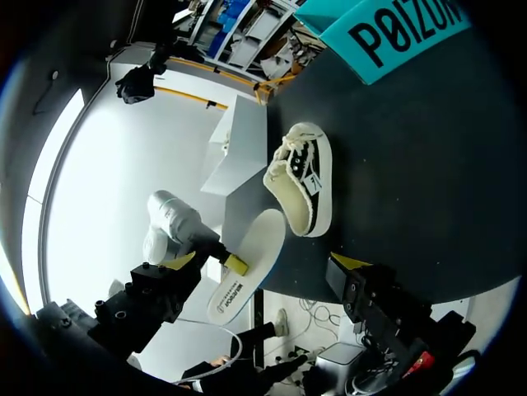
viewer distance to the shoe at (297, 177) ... 295 mm
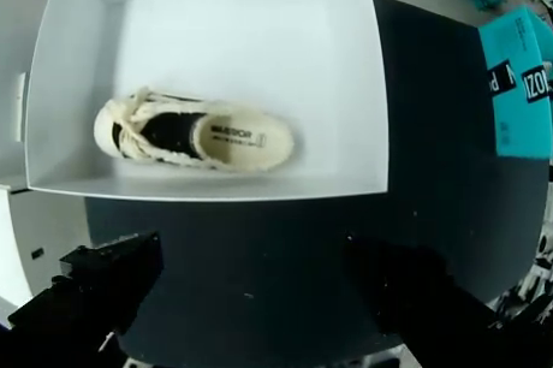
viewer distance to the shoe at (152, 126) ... 286 mm
